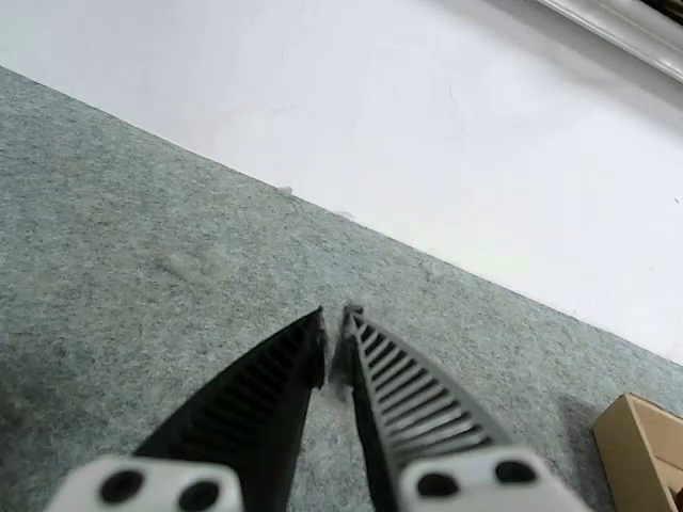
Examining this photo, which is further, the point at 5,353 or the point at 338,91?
the point at 338,91

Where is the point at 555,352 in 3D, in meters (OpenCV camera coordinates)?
(0.197, 0.089, 0.445)

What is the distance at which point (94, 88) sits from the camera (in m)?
0.427

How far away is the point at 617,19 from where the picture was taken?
1.160 ft

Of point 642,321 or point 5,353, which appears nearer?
point 5,353

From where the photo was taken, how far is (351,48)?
398 millimetres

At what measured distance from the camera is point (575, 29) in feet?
1.247

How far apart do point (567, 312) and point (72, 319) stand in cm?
47.1

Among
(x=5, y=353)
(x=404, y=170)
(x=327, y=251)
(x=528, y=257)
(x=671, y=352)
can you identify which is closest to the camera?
(x=5, y=353)

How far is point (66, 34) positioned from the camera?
40.6 centimetres

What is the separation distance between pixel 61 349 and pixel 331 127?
28.5 cm

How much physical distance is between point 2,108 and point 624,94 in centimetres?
50.2

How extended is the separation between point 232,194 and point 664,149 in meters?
0.382

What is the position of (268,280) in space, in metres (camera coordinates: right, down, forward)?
(-0.053, 0.017, 0.347)

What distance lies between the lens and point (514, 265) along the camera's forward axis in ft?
1.628

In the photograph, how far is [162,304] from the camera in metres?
0.286

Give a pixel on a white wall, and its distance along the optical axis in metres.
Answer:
(427, 116), 0.423 metres

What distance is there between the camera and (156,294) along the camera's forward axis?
290 millimetres
